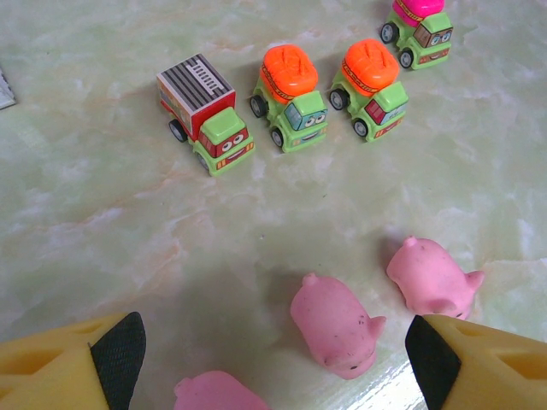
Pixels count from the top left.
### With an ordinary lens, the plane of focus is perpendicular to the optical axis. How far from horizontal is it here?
21°

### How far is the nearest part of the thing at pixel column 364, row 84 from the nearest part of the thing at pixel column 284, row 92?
1.9 centimetres

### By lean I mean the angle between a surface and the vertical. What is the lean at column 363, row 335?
83°

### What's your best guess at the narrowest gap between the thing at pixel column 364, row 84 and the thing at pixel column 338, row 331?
8.9 centimetres

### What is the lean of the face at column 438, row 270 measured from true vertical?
86°

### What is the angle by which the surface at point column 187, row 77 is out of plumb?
89°

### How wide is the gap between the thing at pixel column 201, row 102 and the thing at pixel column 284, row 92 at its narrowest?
1.5 centimetres

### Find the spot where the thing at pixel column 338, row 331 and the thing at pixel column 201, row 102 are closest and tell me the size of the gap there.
6.8 centimetres

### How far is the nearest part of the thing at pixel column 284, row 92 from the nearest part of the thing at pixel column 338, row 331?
7.0 centimetres

